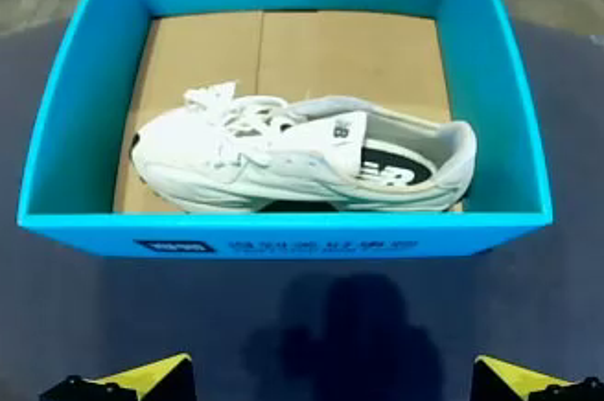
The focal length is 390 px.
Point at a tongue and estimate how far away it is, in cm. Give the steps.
Location: (332, 137)
Endpoints: (273, 144), (361, 144)
Size in pixels = 361 - 273 = 88 px
True size ≈ 6.3 cm
Depth = focal length · true size / size in pixels = 390 · 6.3 / 88 = 27.9 cm
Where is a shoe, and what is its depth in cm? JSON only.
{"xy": [221, 155], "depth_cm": 27.9}
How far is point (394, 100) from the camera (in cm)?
39.7
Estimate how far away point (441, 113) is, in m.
0.40
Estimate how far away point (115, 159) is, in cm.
35.2
